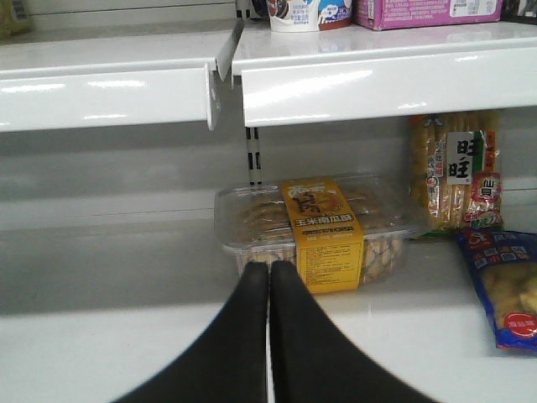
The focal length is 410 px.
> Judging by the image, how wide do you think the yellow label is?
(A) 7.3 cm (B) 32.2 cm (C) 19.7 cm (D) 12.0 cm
(A)
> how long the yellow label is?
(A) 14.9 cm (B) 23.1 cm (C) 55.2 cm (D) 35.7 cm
(A)
